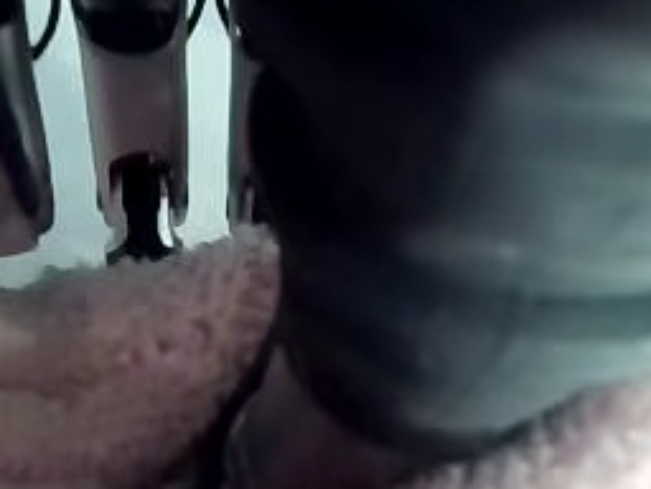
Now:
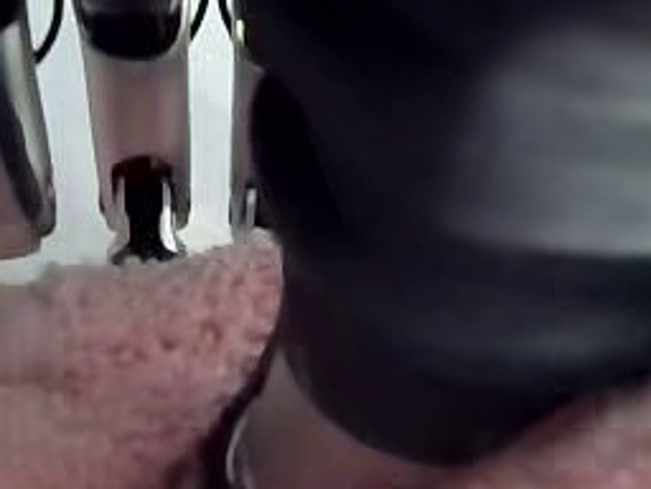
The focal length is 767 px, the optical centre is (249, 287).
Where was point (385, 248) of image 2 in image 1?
on the gripper
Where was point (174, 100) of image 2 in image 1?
on the gripper
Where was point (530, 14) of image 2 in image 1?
on the gripper
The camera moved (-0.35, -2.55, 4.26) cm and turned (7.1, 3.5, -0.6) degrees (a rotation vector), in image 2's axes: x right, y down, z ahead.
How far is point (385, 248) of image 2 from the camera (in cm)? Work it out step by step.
Same point in image 1: it moves with the camera, so can't triangulate
Estimated depth ≈ 6.6 cm
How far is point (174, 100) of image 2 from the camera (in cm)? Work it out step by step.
Same point in image 1: it moves with the camera, so can't triangulate
Estimated depth ≈ 13.2 cm
